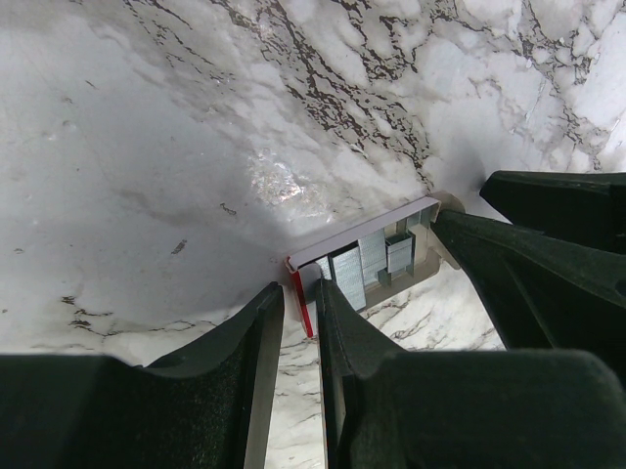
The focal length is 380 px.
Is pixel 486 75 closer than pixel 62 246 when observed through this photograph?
No

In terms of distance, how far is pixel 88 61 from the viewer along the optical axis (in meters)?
0.089

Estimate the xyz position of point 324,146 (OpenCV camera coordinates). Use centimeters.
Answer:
(0.3, -3.1, 12.9)

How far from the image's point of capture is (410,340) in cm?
21.7

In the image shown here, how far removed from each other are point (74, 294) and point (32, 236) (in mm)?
22

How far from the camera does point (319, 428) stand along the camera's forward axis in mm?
220

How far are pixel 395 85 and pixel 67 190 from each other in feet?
0.343

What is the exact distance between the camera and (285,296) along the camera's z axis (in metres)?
0.156

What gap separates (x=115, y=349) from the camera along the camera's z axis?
0.432 feet

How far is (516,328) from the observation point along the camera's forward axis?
0.142m

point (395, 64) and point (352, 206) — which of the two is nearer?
point (395, 64)

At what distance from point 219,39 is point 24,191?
0.206 feet

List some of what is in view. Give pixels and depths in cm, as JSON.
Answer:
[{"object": "stapler", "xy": [372, 227], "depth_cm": 15.2}]

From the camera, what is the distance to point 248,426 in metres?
0.082

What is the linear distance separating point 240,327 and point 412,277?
10.6 centimetres

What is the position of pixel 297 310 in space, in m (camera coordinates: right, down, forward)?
(-0.008, 0.030, 0.163)

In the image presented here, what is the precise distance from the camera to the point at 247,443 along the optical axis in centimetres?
8.1

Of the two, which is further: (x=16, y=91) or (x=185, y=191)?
(x=185, y=191)
